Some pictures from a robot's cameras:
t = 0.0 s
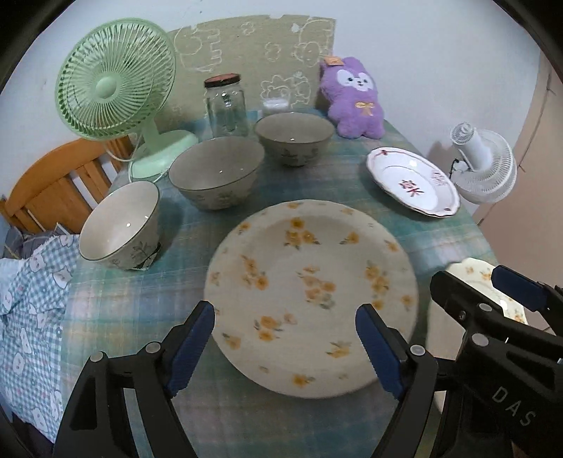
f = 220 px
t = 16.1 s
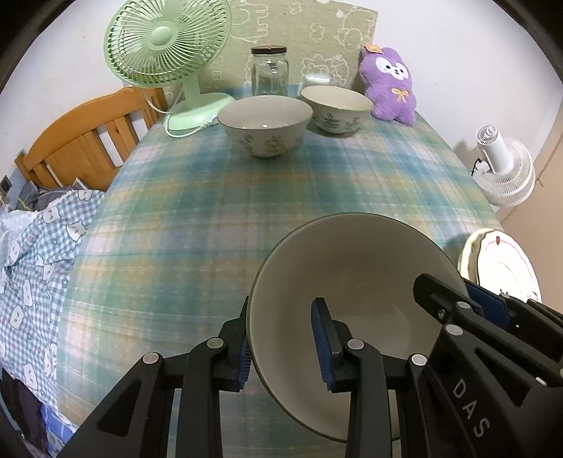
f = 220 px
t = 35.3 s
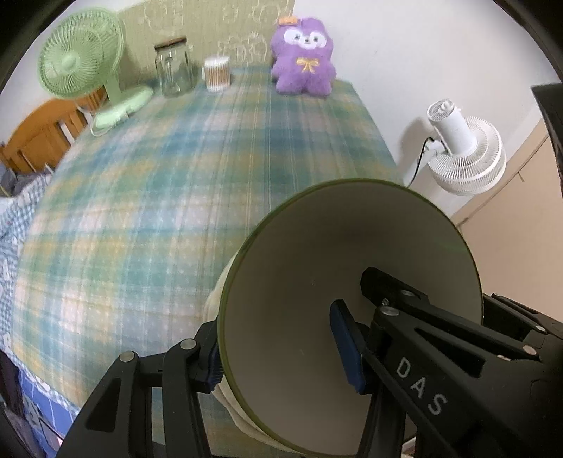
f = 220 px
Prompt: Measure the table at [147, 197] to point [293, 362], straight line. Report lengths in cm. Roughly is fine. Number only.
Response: 26

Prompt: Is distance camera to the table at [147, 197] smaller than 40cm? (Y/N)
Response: Y

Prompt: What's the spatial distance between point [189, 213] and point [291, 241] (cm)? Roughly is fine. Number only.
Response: 18

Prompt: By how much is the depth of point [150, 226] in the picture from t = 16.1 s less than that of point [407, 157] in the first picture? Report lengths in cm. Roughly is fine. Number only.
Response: 11

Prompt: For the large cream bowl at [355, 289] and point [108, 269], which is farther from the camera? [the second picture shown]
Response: point [108, 269]

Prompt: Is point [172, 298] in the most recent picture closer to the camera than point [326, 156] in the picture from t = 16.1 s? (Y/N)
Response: Y

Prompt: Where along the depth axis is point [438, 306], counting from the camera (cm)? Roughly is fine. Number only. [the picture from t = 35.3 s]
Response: 9

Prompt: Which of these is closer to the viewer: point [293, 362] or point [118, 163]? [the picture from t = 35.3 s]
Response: point [293, 362]

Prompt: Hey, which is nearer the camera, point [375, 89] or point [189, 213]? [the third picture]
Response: point [189, 213]

